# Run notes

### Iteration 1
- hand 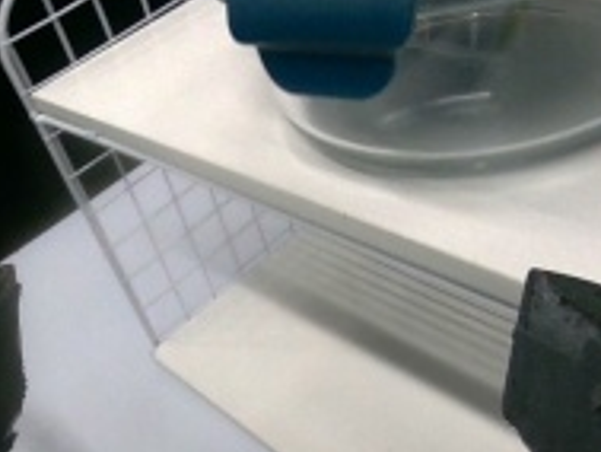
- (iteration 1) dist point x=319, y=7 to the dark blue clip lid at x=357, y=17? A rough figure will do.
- Approximately 0.01 m.
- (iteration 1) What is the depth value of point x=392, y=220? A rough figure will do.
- Approximately 0.19 m.

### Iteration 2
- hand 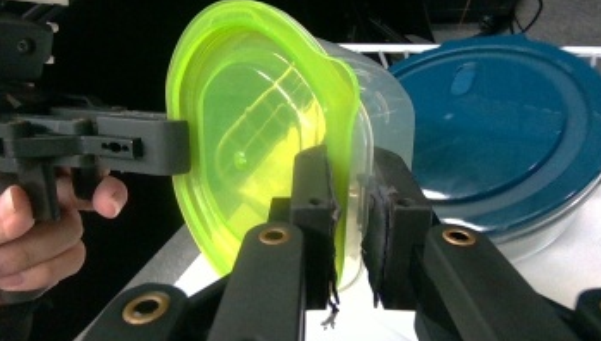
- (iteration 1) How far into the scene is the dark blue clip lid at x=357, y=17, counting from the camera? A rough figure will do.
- Approximately 0.16 m.
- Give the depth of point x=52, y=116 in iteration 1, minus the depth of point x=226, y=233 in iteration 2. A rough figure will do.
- 0.16 m.
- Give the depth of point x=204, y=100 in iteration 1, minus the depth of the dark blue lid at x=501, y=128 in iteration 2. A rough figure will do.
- 0.08 m.
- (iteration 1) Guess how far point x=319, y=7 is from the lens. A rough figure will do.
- Approximately 0.16 m.
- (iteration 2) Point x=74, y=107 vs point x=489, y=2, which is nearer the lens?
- Point x=74, y=107.
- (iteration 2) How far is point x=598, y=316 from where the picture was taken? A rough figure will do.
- Approximately 0.05 m.
